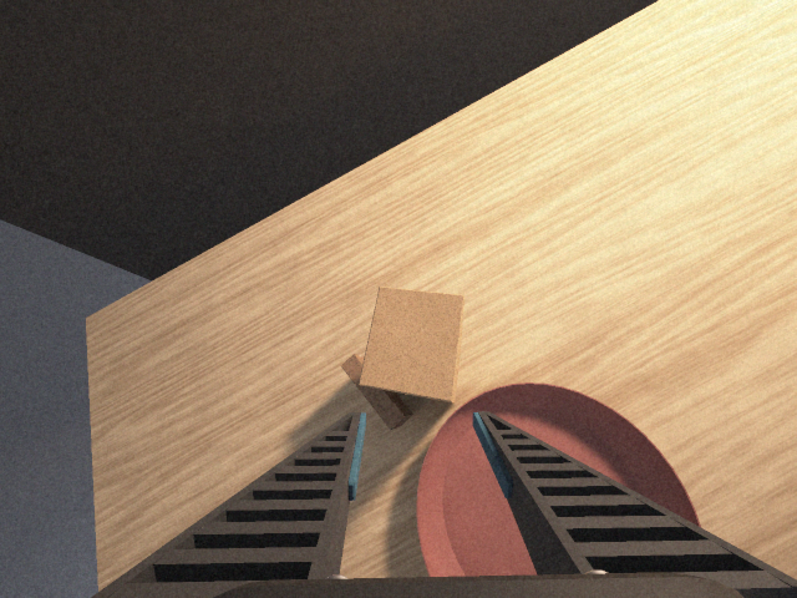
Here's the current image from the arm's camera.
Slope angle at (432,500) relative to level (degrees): 36°
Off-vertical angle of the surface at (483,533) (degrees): 90°
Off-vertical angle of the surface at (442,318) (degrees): 90°
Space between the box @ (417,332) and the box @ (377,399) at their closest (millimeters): 9 millimetres
